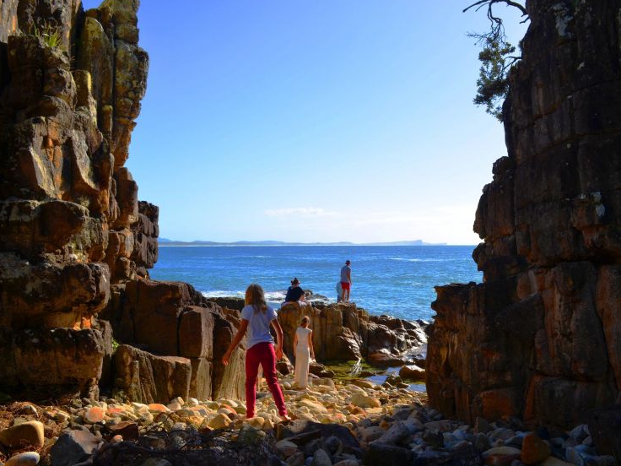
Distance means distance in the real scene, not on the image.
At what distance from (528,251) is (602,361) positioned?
173 cm

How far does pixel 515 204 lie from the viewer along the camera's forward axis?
7866mm

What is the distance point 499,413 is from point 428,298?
46.0 m

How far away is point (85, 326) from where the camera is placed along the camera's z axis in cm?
827

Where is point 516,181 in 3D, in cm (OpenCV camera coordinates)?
(280, -70, 781)

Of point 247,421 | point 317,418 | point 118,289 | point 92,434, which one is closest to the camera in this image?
point 92,434

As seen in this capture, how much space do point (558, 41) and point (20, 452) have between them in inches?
296

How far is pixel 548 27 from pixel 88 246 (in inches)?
279

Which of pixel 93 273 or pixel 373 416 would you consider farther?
pixel 373 416

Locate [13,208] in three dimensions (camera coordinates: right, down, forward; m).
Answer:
(-3.93, -0.32, 7.65)

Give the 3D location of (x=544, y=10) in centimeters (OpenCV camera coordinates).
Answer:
(306, -290, 752)

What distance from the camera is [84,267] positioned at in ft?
25.6

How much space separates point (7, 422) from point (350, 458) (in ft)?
12.3

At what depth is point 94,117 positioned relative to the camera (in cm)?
1033

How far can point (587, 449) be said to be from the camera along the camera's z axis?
548 cm

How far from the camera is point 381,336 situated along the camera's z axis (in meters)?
23.2

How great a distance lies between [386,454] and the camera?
5.59 metres

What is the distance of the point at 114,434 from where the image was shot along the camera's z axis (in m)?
6.05

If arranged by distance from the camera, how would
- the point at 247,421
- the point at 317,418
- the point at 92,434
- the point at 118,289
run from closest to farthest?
the point at 92,434 < the point at 247,421 < the point at 317,418 < the point at 118,289

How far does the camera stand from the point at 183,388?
915 centimetres

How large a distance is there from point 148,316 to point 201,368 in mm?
1340

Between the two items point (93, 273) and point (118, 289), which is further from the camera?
point (118, 289)
